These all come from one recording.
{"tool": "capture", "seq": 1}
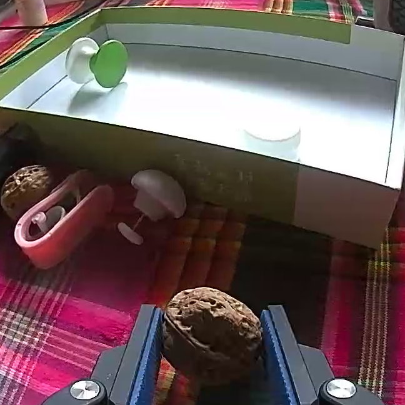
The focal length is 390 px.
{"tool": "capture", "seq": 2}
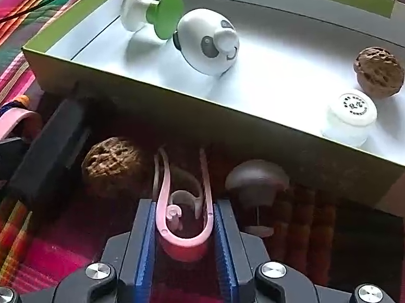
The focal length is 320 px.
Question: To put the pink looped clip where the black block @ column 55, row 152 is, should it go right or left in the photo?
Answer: left

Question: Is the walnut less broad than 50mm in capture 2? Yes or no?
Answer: Yes.

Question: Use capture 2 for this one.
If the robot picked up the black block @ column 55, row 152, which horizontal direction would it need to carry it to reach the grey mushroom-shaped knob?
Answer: right

